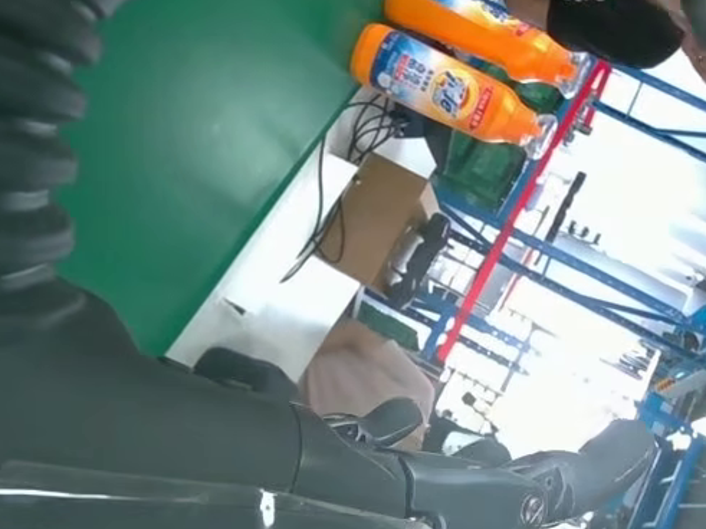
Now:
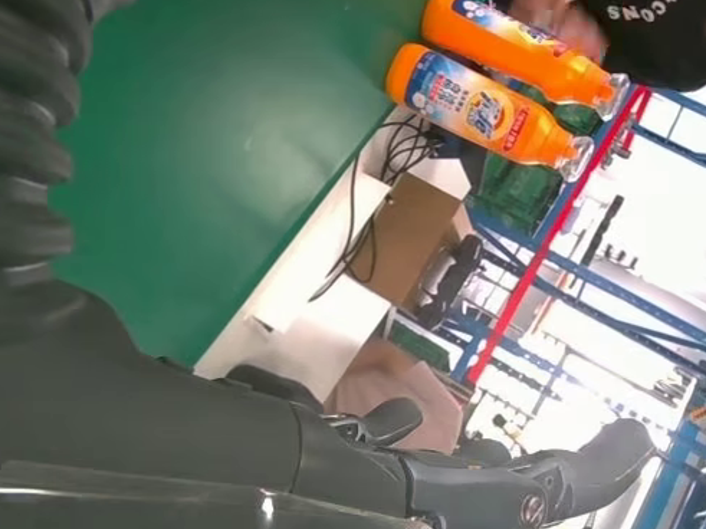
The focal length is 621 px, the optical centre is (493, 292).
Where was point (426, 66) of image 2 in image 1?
[390, 46]
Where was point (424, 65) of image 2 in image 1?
[389, 45]
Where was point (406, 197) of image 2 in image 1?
[373, 177]
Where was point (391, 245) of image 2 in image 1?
[360, 224]
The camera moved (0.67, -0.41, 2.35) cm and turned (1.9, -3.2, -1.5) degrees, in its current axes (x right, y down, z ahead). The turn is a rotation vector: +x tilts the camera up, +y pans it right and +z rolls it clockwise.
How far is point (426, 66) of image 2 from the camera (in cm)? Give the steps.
Match in image 1: (390, 46)
Lens distortion: small
Without the rotation = (390, 46) rotated by (-1.9, 3.2, 1.5) degrees = (432, 69)
Shift in x = 432 − 426 = 6 px, too small to triangulate
Depth ≈ 81.4 cm
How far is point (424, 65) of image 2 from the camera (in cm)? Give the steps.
Match in image 1: (389, 45)
Lens distortion: small
Without the rotation = (389, 45) rotated by (-1.9, 3.2, 1.5) degrees = (432, 68)
Shift in x = 432 − 424 = 8 px, too small to triangulate
Depth ≈ 81.5 cm
